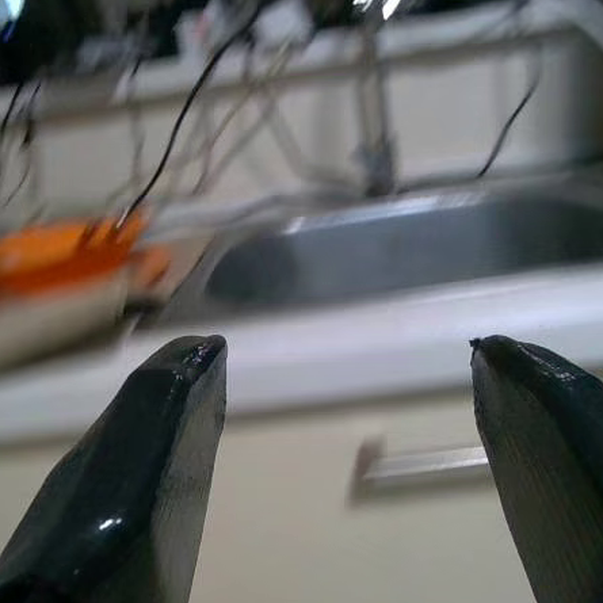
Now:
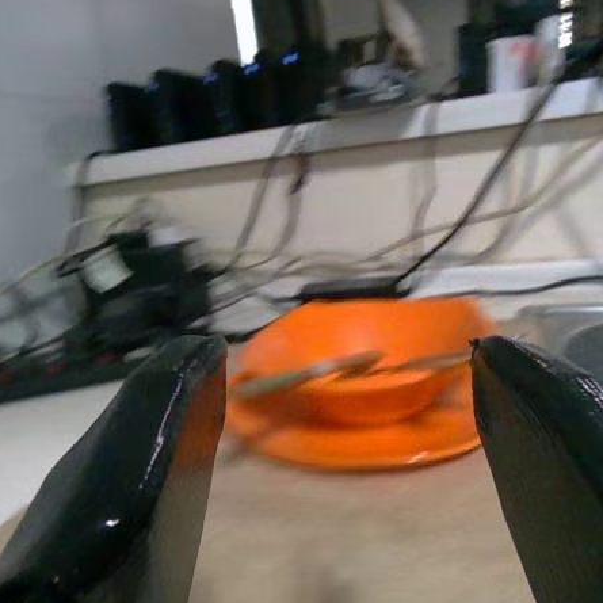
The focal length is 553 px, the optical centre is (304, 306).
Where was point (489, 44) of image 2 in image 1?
[176, 23]
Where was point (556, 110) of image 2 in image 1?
[219, 80]
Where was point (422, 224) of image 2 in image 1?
[140, 173]
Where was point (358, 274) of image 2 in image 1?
[94, 219]
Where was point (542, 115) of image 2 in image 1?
[209, 84]
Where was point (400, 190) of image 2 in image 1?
[118, 146]
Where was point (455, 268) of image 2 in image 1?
[173, 208]
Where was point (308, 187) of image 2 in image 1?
[41, 148]
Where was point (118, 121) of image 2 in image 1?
out of view
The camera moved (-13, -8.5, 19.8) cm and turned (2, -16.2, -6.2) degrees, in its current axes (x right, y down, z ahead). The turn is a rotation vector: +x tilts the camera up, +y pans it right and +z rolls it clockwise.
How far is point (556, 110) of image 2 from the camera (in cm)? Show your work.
In image 1: (219, 80)
Lens distortion: small
With the camera's turn undone = (219, 80) rotated by (-2, 16.2, 6.2) degrees = (400, 102)
Parallax in x = 400 - 556 = -156 px
Pixels from centre = 400 - 304 = 96 px
Depth = (focal length * move right - pixels from centre * move ahead) / parallax = (553 * (-13) - 96 * 19.8) / (-156) = (-7189 - 1900.8) / (-156) = -9089.8 / (-156) = 58.3 cm
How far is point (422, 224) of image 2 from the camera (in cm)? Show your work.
In image 1: (140, 173)
Lens distortion: small
With the camera's turn undone = (140, 173) rotated by (-2, 16.2, 6.2) degrees = (315, 190)
Parallax in x = 315 - 422 = -107 px
Pixels from centre = 315 - 304 = 11 px
Depth = (focal length * move right - pixels from centre * move ahead) / parallax = (553 * (-13) - 11 * 19.8) / (-107) = (-7189 - 217.8) / (-107) = -7406.8 / (-107) = 69.2 cm
